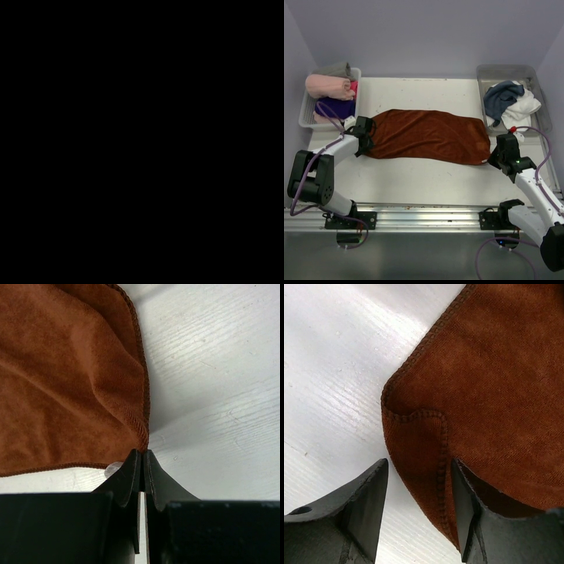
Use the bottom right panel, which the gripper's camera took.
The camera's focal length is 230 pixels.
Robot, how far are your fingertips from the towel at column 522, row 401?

0.082 m

